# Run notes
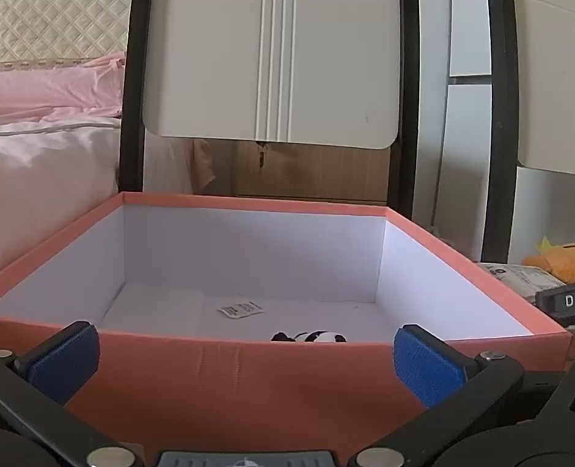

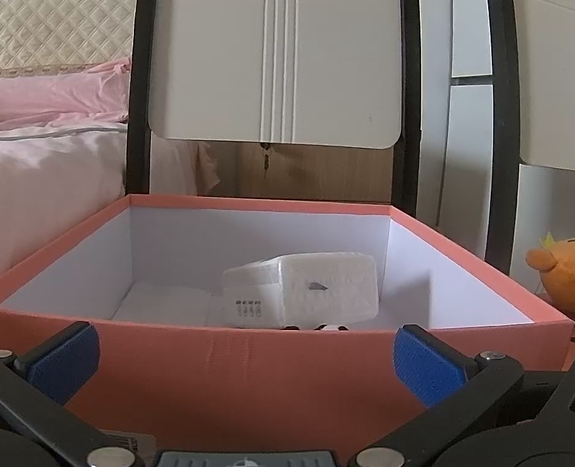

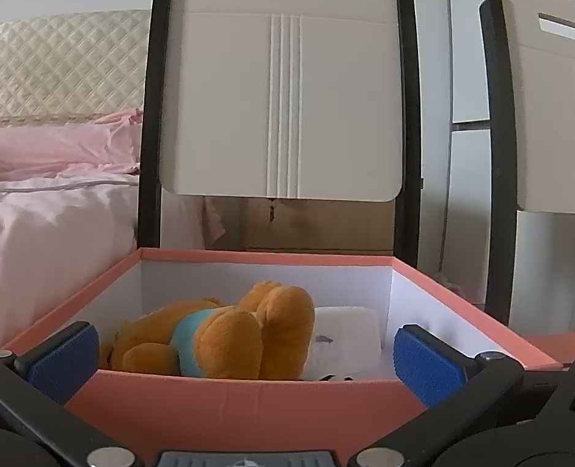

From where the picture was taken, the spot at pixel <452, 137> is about 1.432 metres away.
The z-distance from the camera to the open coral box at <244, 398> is 0.190 metres.
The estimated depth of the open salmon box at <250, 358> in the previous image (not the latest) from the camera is 0.178 metres.
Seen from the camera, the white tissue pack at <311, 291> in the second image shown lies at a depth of 0.334 metres.
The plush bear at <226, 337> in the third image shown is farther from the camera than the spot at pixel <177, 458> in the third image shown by 0.197 metres.
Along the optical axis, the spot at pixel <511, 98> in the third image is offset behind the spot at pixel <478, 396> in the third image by 0.448 metres.
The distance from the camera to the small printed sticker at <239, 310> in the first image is 0.474 metres.
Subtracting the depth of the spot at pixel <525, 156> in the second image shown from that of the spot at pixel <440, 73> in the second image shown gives 0.849 metres.
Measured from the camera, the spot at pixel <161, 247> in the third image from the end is 0.488 metres away.
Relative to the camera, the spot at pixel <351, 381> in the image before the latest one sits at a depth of 0.185 metres.
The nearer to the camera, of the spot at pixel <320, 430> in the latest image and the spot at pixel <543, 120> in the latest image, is the spot at pixel <320, 430> in the latest image.
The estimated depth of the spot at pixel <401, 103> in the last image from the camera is 0.534 metres.
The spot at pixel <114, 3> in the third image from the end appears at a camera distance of 1.088 metres.
